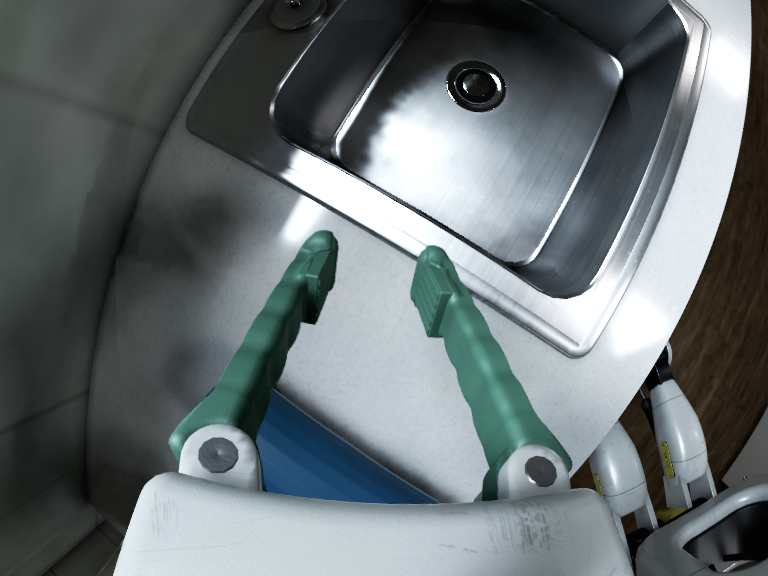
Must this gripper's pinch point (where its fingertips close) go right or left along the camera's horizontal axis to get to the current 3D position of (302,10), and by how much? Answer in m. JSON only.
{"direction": "left", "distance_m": 0.084}

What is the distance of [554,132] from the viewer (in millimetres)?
430

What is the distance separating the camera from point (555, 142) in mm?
432

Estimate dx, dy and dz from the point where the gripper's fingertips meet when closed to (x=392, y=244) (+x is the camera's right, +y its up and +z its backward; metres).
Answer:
(0.012, 0.028, -0.128)

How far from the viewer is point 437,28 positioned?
1.403 ft

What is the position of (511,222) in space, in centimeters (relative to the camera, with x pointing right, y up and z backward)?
(18.0, 9.3, -45.4)

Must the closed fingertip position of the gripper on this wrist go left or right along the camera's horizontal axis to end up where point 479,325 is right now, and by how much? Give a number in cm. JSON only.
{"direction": "right", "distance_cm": 4.1}

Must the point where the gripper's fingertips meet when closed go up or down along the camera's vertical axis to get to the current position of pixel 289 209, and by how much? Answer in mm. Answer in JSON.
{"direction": "up", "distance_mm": 65}

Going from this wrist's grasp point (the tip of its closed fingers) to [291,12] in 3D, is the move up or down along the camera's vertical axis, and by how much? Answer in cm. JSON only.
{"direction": "up", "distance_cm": 29.0}

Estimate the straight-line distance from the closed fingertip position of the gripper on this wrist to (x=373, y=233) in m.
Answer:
0.134

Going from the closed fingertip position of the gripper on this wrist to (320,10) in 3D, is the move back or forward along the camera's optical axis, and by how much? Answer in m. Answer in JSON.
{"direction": "forward", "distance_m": 0.101}

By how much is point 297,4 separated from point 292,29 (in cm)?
3.2

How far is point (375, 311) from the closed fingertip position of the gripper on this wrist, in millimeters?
144

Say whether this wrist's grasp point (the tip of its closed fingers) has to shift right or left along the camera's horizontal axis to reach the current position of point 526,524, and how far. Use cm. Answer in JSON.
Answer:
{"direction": "right", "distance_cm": 3.1}

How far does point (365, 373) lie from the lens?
0.325m

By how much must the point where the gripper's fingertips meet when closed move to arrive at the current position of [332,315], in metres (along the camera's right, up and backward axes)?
(-0.045, -0.037, -0.145)

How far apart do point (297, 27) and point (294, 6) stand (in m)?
0.029

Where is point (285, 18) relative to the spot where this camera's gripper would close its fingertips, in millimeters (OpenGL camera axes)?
(-103, 283, -104)

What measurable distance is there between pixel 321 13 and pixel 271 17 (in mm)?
60

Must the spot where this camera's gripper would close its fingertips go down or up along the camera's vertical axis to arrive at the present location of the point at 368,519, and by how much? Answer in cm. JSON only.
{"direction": "down", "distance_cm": 5.0}
